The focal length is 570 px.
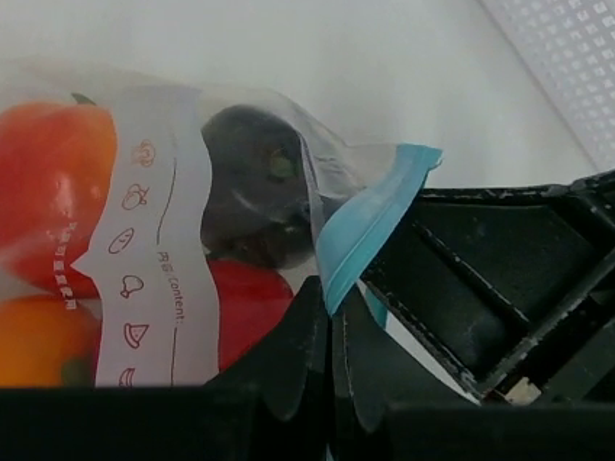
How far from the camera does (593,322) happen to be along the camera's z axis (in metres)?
0.162

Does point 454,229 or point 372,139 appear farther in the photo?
point 372,139

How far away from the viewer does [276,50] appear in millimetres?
327

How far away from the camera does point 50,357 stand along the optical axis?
0.642 feet

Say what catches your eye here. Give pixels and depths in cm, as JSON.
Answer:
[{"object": "zip-top bag", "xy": [160, 232], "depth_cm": 18.4}]

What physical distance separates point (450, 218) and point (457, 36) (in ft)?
0.918

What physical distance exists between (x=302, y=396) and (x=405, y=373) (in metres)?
0.019

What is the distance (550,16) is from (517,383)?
12.39 inches

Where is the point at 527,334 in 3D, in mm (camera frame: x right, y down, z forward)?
(62, 29, 158)

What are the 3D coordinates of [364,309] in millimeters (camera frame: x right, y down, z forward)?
(12, 16, 116)

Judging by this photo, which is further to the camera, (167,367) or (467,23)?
(467,23)

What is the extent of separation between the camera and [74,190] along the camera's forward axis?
0.668 ft

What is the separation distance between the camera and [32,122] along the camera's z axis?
21.6 centimetres

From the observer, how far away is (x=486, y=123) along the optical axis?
407 mm

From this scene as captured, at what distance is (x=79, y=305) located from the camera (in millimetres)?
212

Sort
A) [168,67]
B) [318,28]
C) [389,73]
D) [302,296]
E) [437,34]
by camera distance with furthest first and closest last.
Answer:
1. [437,34]
2. [389,73]
3. [318,28]
4. [168,67]
5. [302,296]

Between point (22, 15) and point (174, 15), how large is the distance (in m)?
0.073

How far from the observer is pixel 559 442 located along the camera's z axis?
32 mm
